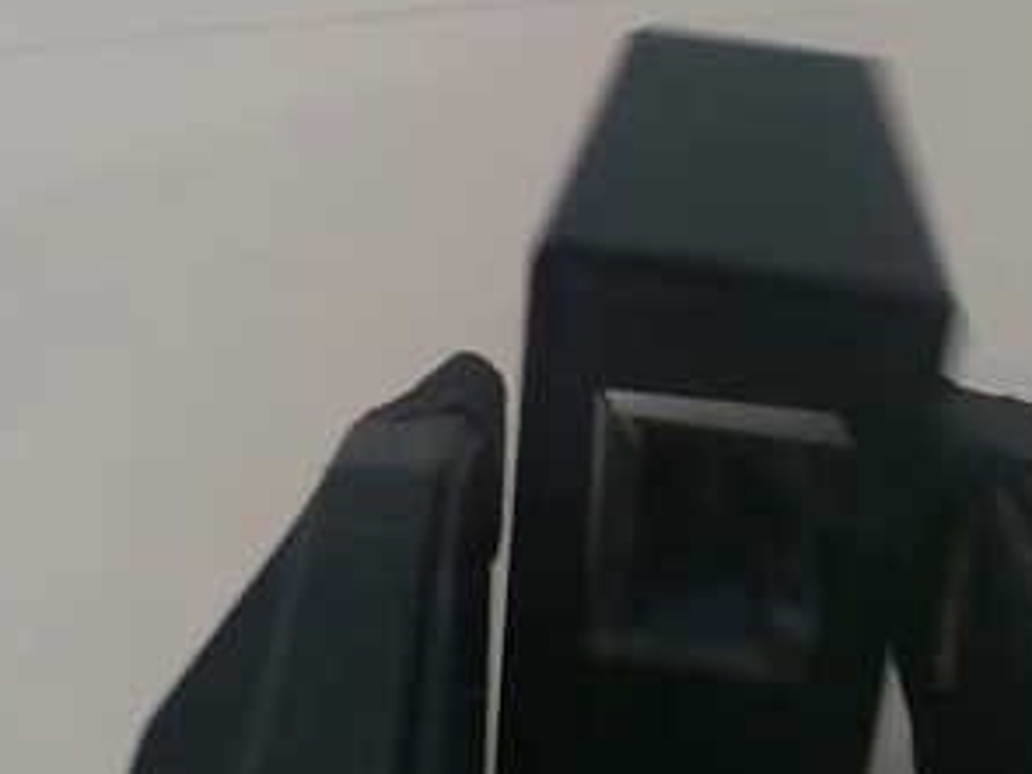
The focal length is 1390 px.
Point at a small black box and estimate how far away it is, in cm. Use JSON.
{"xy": [736, 341], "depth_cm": 7.4}
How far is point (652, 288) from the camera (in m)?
0.074
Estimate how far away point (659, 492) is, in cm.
7.7
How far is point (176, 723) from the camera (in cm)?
6.4
